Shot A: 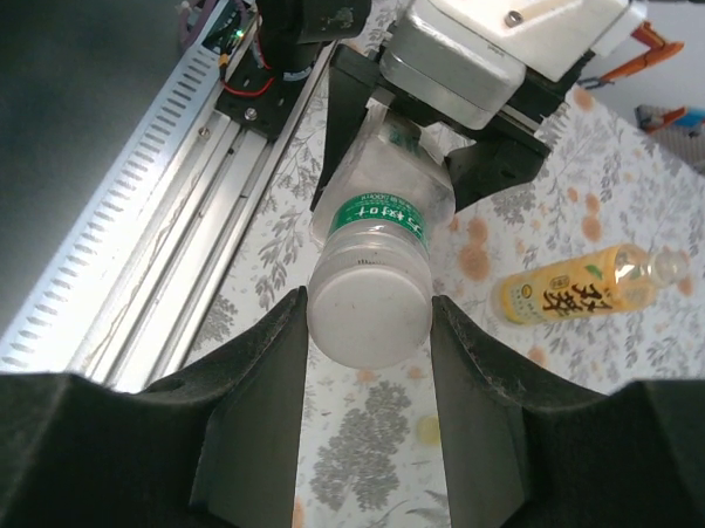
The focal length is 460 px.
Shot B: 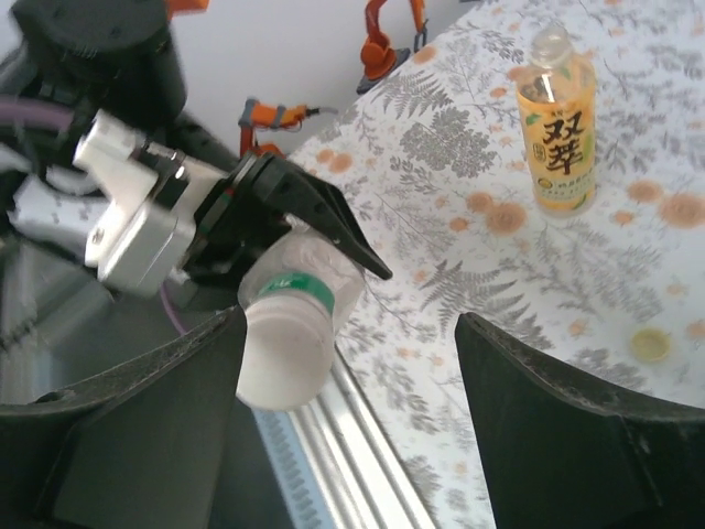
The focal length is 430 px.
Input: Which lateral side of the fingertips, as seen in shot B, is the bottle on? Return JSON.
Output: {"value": "right"}
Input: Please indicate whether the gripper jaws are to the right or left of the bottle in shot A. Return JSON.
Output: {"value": "left"}
